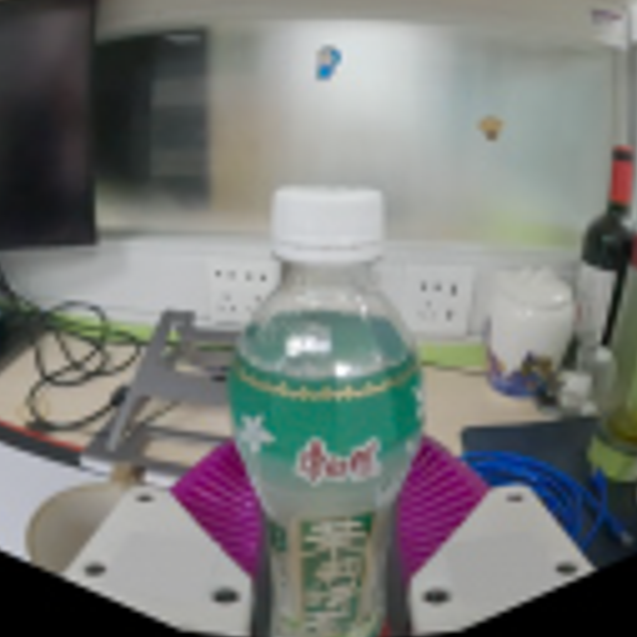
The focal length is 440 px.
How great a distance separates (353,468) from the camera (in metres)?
0.098

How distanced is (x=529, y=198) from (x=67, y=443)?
579mm

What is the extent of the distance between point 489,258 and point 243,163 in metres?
0.311

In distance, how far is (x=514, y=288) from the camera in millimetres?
409

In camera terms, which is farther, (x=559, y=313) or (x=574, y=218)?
(x=574, y=218)

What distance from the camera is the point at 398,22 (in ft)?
1.315

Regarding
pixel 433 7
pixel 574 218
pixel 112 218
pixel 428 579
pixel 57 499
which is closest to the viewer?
pixel 428 579

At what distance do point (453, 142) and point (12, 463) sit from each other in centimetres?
57.9

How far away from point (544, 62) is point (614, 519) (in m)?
0.487

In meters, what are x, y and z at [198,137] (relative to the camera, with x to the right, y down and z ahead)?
(-0.147, -0.213, 0.482)

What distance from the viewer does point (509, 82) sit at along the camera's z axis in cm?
41.9

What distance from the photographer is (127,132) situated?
48.5 centimetres

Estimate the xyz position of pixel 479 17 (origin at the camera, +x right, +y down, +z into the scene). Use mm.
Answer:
(182, -328, 380)

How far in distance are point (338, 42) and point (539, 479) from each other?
0.492 meters

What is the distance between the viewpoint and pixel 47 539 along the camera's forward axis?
18.8 centimetres

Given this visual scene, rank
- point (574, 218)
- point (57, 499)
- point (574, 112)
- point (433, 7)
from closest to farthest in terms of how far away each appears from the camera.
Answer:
point (57, 499) → point (433, 7) → point (574, 112) → point (574, 218)

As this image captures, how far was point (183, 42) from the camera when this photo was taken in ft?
1.414

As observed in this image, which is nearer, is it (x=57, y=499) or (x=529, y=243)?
(x=57, y=499)

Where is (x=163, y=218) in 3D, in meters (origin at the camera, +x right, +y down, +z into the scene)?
(-0.201, -0.124, 0.530)

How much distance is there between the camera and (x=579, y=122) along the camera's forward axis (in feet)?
1.402

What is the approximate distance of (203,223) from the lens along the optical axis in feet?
1.732

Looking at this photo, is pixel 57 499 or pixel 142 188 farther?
pixel 142 188

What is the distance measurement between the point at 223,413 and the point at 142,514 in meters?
0.357
